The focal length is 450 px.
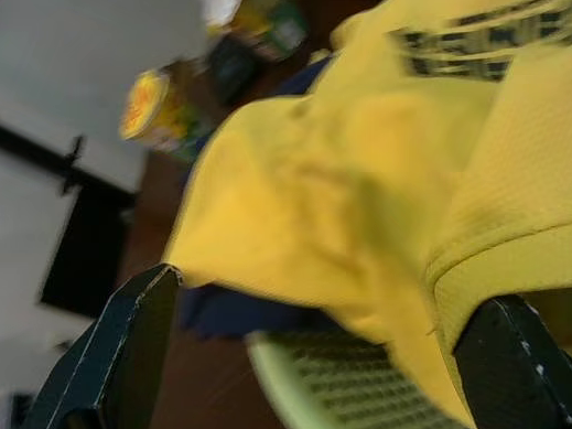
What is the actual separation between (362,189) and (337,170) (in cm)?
1.4

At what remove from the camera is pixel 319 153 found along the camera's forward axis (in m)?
0.194

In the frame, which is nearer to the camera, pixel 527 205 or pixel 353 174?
pixel 527 205

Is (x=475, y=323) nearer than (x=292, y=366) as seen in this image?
Yes

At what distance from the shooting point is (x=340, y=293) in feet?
0.601

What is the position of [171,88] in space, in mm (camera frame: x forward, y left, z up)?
(565, 145, 158)

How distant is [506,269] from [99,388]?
74 millimetres

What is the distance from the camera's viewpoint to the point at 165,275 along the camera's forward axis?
10.1 cm

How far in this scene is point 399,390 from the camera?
0.776ft

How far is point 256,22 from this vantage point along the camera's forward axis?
0.509m

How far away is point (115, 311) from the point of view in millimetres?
82

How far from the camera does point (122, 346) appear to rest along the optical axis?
2.90 inches

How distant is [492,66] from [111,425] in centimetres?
17.8

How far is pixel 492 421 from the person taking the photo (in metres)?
0.081

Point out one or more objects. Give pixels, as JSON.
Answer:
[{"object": "pale green mesh basket", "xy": [365, 424]}]

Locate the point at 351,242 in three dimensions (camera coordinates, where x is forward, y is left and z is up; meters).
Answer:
(0.176, -0.025, -0.011)

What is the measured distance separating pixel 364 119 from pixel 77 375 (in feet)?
0.491

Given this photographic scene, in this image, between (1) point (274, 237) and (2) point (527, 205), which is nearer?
(2) point (527, 205)
